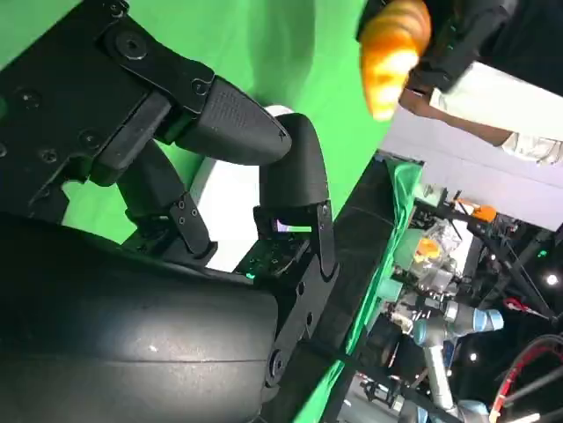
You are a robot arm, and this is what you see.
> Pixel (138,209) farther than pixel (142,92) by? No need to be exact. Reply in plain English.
Measured from the camera, pixel (138,209) sits behind pixel (142,92) by 0.04 m.
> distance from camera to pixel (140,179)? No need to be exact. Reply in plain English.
The camera is separated from pixel (140,179) by 0.11 m.
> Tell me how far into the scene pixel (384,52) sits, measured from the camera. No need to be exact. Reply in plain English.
Seen from the camera, pixel (384,52) lies at a depth of 0.21 m.
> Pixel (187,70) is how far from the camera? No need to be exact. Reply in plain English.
The photo places pixel (187,70) at a depth of 0.09 m.
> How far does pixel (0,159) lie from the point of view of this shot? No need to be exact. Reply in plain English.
As far as I can tell, pixel (0,159) is 0.06 m from the camera.
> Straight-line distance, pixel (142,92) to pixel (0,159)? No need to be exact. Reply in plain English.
The direct distance between pixel (142,92) and pixel (0,159) works out to 0.03 m.
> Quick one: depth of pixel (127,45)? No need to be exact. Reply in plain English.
Pixel (127,45) lies at roughly 0.08 m from the camera.
